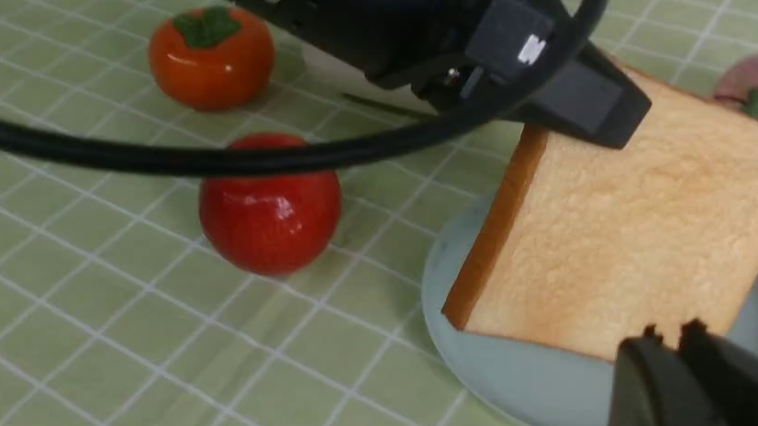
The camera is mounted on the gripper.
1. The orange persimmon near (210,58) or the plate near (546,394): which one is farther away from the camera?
orange persimmon
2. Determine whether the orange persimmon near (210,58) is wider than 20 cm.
No.
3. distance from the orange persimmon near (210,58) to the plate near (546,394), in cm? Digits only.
32
